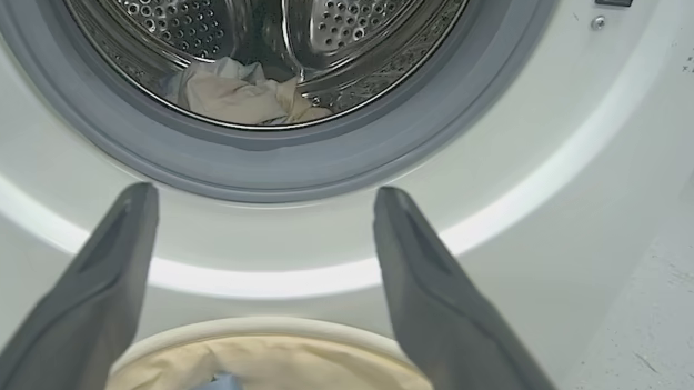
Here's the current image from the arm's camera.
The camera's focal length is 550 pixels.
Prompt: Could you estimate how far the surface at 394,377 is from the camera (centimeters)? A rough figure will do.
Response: 44cm

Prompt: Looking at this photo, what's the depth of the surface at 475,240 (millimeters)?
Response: 417mm

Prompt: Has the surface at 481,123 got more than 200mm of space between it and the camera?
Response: yes

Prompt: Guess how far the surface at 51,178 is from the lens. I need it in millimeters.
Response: 357mm

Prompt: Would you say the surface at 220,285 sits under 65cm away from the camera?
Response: yes

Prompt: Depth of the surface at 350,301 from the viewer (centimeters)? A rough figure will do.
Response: 44cm

